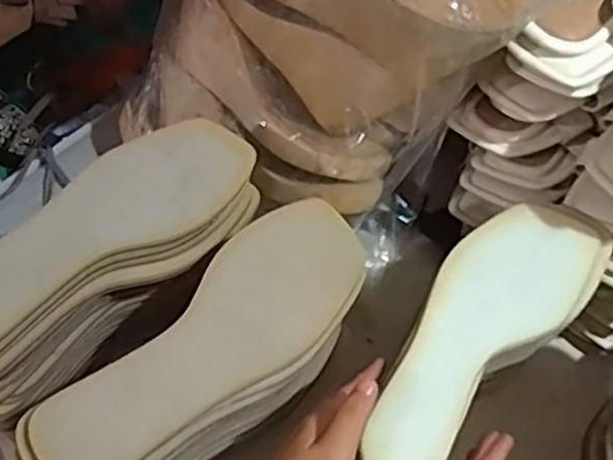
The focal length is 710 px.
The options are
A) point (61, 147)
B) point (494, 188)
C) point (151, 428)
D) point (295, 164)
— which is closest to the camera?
point (151, 428)

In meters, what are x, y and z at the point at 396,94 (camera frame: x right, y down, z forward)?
(0.060, -0.093, 0.501)

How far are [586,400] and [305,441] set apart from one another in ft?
1.03

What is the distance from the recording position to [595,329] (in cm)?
63.6

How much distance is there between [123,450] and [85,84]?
0.64m

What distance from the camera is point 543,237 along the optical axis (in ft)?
1.75

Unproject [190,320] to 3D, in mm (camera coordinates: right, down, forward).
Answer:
(-71, 55, 428)

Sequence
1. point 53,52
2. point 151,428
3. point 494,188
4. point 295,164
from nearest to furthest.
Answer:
point 151,428, point 295,164, point 494,188, point 53,52

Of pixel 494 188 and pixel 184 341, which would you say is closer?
pixel 184 341

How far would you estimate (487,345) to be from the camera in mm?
491

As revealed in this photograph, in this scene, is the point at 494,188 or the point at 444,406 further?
the point at 494,188

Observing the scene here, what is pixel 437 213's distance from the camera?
69.0 centimetres

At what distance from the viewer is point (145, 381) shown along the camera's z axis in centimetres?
40.3

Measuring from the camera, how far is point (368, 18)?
46.6 centimetres

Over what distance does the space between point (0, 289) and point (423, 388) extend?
0.28m

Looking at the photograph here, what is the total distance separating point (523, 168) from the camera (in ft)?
2.00

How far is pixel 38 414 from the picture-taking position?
0.38m

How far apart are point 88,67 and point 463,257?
59.7 centimetres

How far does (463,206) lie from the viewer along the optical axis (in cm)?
65.5

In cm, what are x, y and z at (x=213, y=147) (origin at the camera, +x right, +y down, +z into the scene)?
(-6.7, -5.9, 49.8)

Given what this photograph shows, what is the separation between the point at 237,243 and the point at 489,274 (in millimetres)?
179

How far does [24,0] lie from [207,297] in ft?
1.55
